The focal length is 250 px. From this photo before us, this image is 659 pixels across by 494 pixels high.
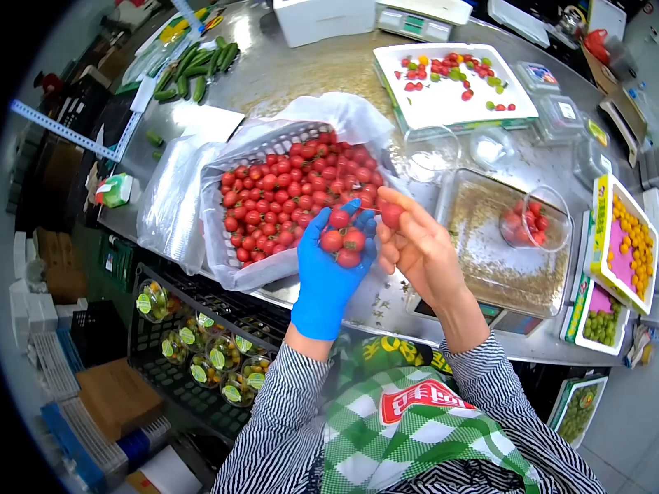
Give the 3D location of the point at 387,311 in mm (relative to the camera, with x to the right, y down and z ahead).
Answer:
(123, 140, 524)

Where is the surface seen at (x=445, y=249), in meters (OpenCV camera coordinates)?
(0.114, 0.002, 0.229)

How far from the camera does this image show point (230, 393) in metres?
0.60

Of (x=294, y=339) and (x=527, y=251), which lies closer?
(x=294, y=339)

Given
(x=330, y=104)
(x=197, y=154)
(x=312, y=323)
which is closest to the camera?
(x=312, y=323)

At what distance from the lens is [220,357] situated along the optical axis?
0.60 m

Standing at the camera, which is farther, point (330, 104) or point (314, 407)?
point (330, 104)

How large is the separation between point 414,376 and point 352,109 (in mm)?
447

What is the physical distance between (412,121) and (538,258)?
0.41 m

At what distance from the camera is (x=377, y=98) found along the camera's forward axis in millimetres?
575

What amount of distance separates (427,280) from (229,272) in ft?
1.08

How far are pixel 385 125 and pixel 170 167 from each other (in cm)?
52.6

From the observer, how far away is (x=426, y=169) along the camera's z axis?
1.775ft

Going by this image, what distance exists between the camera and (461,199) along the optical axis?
0.42 m

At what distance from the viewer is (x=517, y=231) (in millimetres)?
374

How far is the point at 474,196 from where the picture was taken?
419 millimetres

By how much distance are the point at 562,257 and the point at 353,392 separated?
20.34 inches

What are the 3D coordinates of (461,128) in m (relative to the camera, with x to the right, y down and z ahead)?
(0.309, -0.293, 0.503)

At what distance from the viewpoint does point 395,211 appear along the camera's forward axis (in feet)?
0.83

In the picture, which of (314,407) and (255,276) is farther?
(255,276)

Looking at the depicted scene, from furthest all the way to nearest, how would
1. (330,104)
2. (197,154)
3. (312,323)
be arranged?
(197,154)
(330,104)
(312,323)

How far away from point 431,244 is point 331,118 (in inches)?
11.26

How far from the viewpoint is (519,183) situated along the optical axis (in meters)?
0.51
